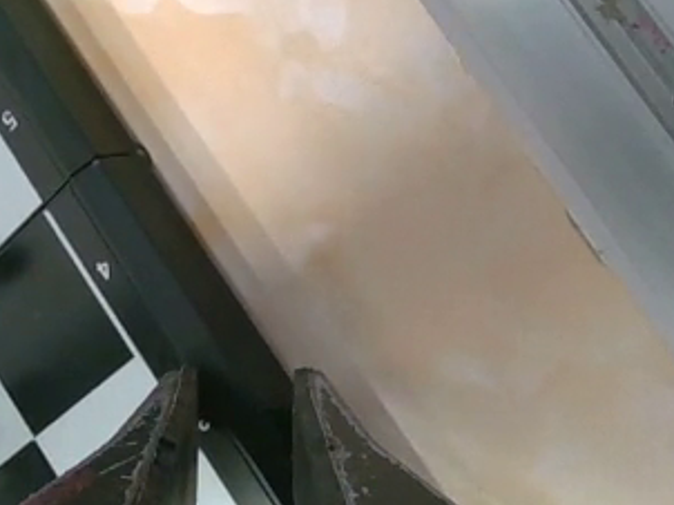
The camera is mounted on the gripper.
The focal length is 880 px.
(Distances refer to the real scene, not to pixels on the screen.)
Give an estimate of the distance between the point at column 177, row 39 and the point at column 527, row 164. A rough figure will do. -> 0.07m.
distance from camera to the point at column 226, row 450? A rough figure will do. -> 0.15m.
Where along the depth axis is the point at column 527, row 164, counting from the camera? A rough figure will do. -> 0.14m.
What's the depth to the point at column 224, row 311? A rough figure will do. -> 0.15m.
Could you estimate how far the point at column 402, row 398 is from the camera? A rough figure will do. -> 0.15m.
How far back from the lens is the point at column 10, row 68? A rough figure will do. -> 0.16m.
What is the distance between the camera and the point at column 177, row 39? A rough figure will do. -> 0.16m.
